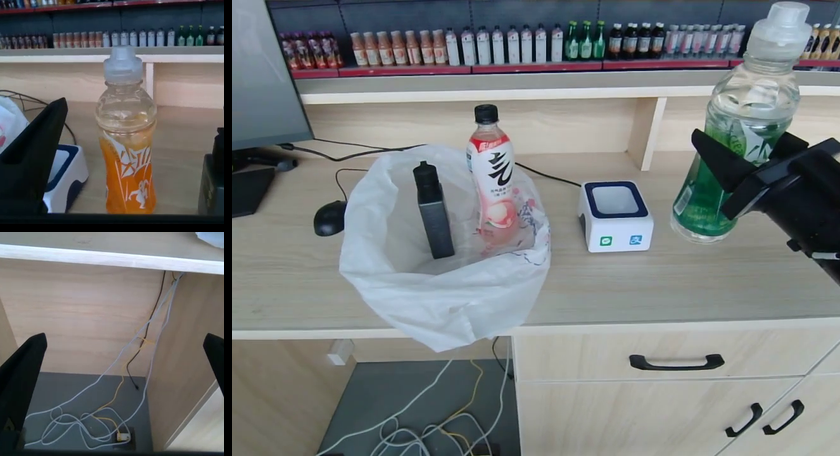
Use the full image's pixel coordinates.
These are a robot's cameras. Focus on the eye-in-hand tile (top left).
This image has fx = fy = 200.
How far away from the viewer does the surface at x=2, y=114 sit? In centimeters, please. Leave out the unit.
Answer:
39.4
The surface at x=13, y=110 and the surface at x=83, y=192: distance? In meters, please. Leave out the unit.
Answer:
0.200
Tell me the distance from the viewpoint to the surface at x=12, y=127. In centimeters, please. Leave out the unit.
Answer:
37.6
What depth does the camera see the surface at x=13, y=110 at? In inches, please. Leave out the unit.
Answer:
15.7
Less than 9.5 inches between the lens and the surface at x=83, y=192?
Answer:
nope
